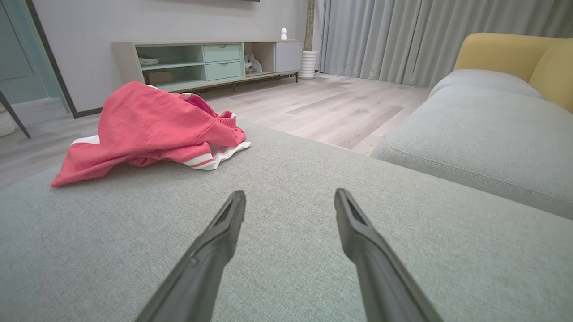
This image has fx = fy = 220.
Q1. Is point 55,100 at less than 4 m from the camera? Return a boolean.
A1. true

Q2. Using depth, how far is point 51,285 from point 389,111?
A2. Roughly 2.18 m.

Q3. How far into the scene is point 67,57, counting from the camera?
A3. 1.47 m.

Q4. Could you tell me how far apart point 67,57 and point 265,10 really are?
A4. Roughly 2.04 m in a straight line.

